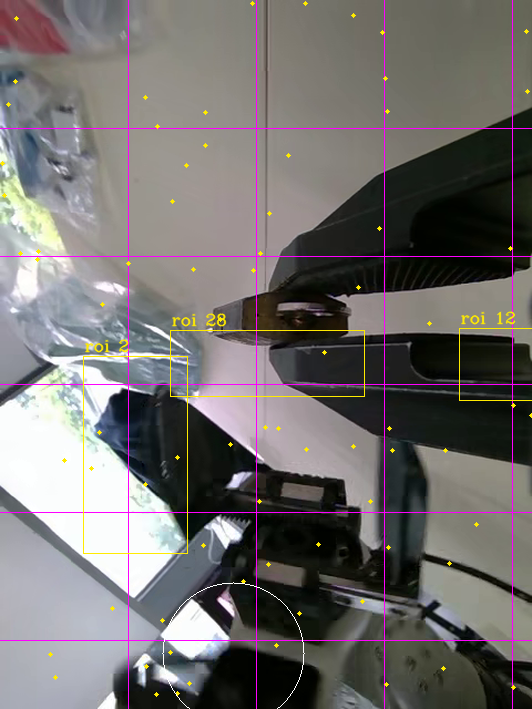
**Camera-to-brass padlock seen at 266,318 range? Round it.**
About 9 centimeters from the camera.

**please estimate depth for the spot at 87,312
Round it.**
The depth is 50 centimeters.

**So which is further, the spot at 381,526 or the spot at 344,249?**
The spot at 381,526 sits farther back.

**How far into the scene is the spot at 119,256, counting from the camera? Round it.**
I'd estimate 49 centimeters.

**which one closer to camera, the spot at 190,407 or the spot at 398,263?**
The spot at 398,263 is in front.

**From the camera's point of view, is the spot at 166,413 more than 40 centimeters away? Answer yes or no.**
no

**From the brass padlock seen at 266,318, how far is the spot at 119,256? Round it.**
It's about 44 centimeters.

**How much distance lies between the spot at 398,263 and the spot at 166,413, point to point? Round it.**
approx 12 centimeters

